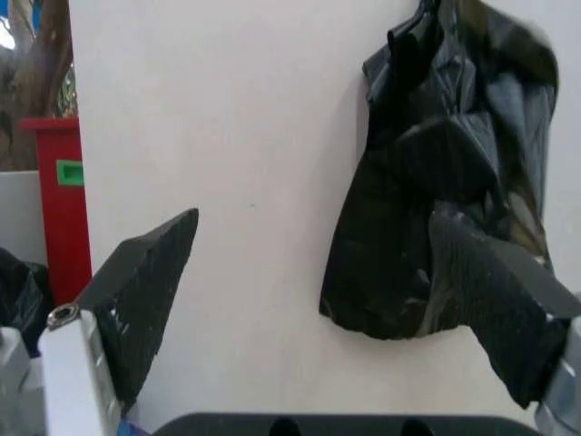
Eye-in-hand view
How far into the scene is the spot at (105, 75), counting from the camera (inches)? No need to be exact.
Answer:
roughly 18 in
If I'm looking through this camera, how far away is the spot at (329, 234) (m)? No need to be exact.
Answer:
roughly 0.53 m
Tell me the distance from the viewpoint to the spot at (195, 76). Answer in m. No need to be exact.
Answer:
roughly 0.46 m
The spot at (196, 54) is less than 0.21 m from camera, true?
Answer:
no
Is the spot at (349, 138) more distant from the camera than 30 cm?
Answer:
yes
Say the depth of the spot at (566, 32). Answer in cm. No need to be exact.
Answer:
roughly 49 cm
